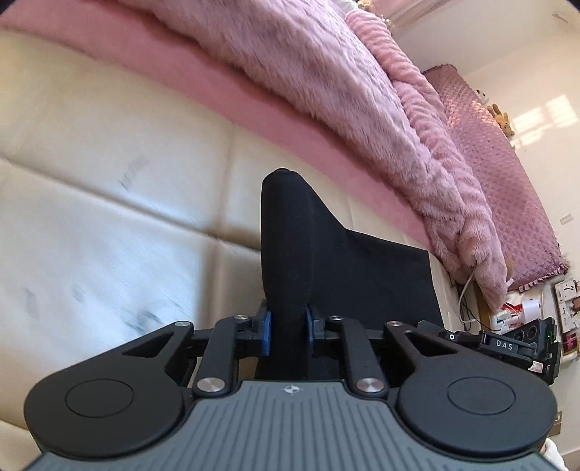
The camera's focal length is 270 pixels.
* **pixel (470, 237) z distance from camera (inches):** 23
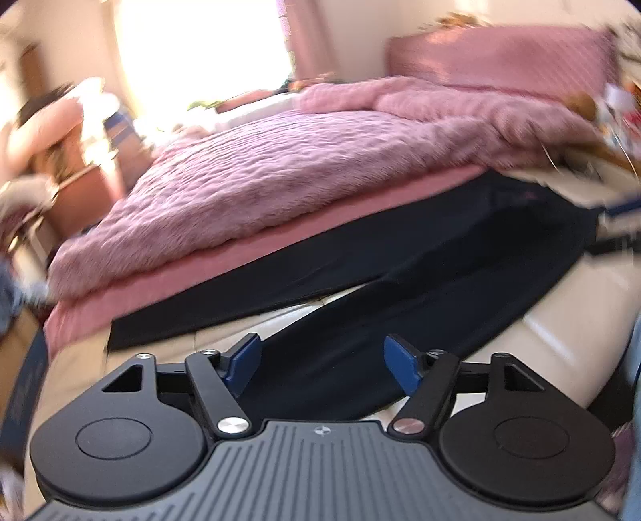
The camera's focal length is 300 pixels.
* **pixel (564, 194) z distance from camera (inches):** 19
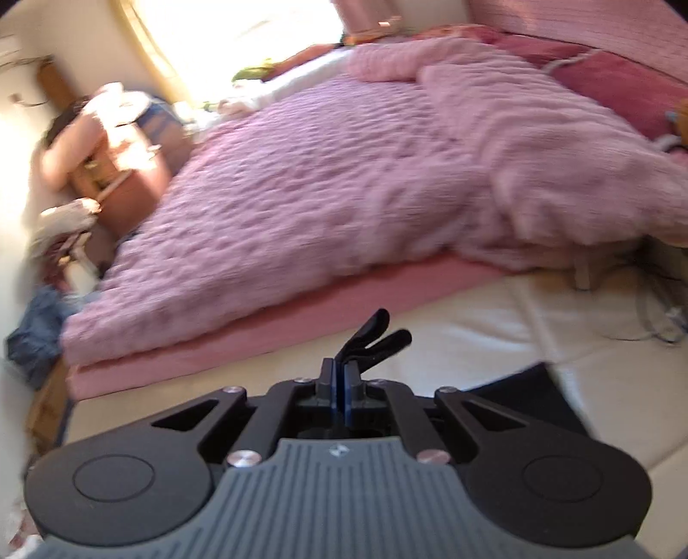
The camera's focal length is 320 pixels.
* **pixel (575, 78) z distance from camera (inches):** 26
